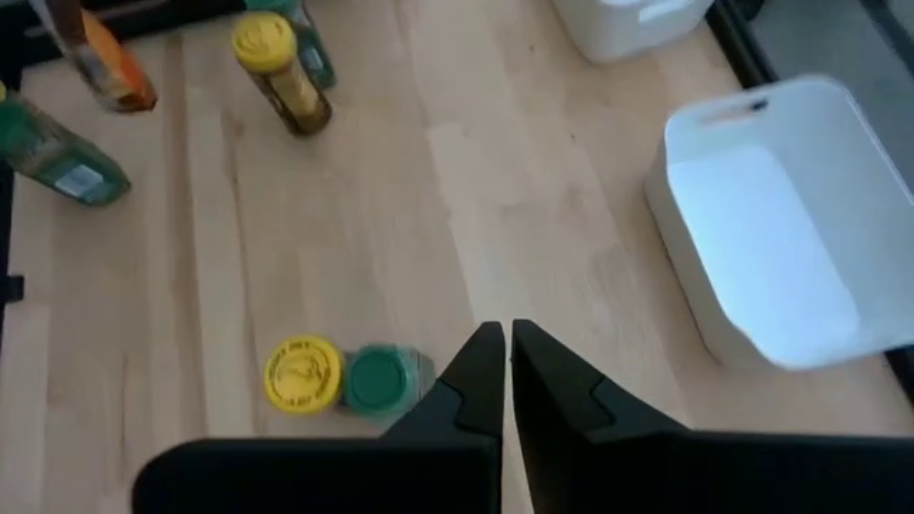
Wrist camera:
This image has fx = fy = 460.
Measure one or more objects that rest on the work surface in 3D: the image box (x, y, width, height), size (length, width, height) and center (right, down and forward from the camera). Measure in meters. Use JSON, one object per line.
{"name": "yellow lid spice jar", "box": [233, 11, 100, 125], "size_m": [0.049, 0.047, 0.109], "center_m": [-0.148, -0.154, 0.410]}

